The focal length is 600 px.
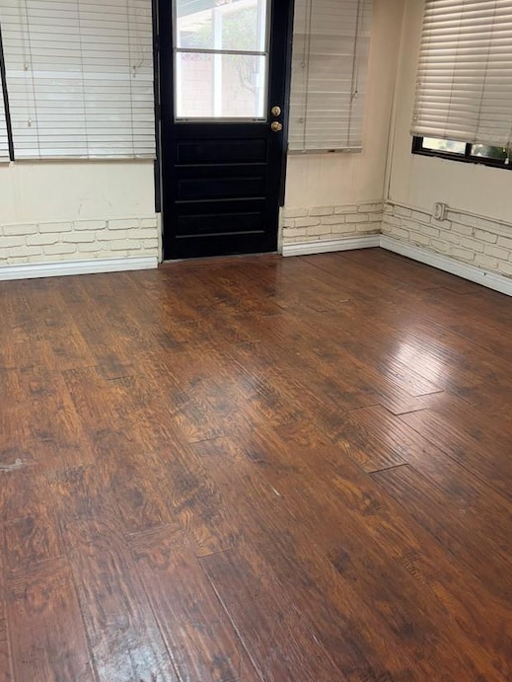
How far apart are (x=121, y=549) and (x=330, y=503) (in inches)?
28.3

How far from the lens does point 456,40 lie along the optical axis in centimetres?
439

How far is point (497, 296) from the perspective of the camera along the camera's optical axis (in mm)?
4271

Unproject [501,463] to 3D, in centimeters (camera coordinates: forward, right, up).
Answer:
(237, 95, -47)

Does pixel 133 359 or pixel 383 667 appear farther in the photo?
pixel 133 359

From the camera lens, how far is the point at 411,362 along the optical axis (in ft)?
10.6

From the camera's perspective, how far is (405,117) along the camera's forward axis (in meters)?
5.01

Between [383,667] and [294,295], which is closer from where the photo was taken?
[383,667]

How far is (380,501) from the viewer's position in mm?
2134

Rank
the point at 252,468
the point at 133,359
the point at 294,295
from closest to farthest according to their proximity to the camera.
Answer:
1. the point at 252,468
2. the point at 133,359
3. the point at 294,295

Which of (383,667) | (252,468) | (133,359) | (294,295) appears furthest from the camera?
(294,295)

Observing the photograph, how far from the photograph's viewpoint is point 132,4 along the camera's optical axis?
13.0 feet

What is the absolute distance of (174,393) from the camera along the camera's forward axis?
2808 millimetres

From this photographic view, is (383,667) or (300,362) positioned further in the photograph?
(300,362)

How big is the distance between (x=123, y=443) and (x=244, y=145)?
3.00m

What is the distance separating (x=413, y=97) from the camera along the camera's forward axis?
489cm

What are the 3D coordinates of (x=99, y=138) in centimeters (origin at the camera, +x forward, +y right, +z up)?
(416, -111, 143)

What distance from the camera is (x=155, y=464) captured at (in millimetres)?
2293

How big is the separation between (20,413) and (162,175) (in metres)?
2.48

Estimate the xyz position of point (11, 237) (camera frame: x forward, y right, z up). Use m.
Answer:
(4.15, -1.71, 0.73)

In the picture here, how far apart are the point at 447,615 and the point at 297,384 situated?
1.39m

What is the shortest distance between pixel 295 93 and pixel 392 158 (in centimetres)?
110

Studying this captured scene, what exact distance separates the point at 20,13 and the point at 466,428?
11.8ft
